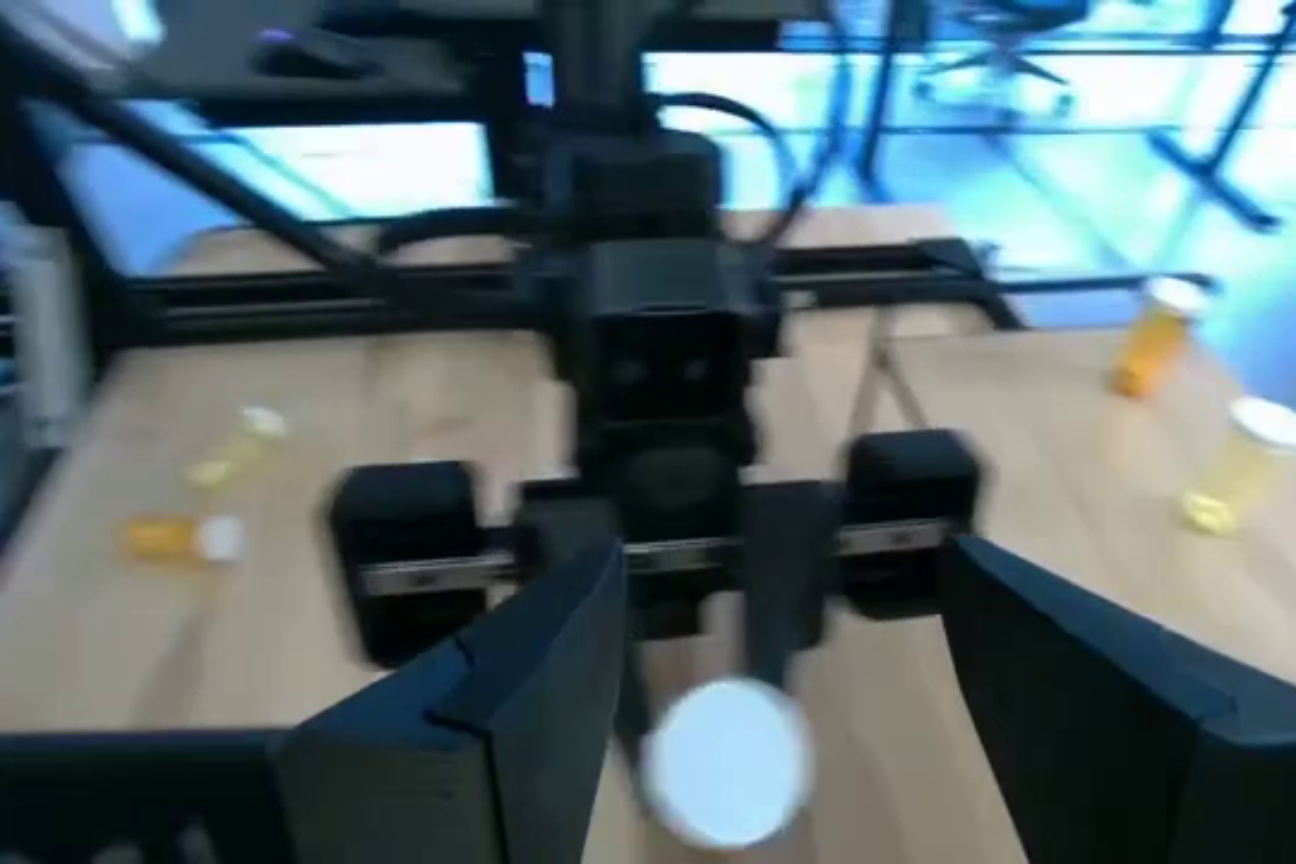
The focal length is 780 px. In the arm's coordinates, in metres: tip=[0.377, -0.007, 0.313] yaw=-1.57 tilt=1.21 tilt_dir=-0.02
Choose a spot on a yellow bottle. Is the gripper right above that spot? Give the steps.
Yellow bottle: at (1273, 433)
Where the gripper would land: (759, 767)
Gap right in the image ≈ 0.219 m
Gap up in the image ≈ 0.167 m
Image right, in the arm's axes = (cos(yaw), sin(yaw)) = (cos(-1.57), sin(-1.57)) = (0.001, -1.000)
Image up, in the arm's axes = (-sin(yaw), cos(yaw)) = (1.000, 0.001)
Move = gap right × image right + gap up × image up = 0.219 × (0.001, -1.000) + 0.167 × (1.000, 0.001) = (0.167, -0.219) m
Target = tip + move = (0.377, -0.007) + (0.167, -0.219) = (0.544, -0.226) m
Distance to move = √(0.167² + (-0.219)²) = 0.275 m
Lined up (within 0.02 m)? 0.275 ≥ 0.02, so no
